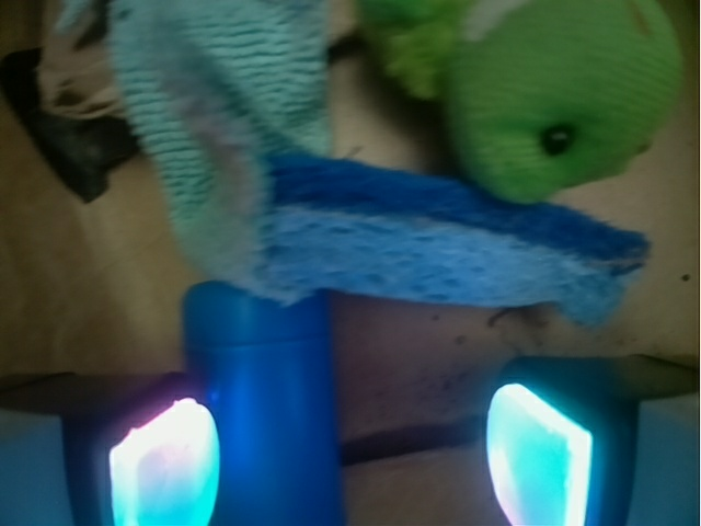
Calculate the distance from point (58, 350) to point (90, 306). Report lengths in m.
0.017 m
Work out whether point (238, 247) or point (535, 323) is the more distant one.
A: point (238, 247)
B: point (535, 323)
B
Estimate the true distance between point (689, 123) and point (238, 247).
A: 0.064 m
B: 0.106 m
B
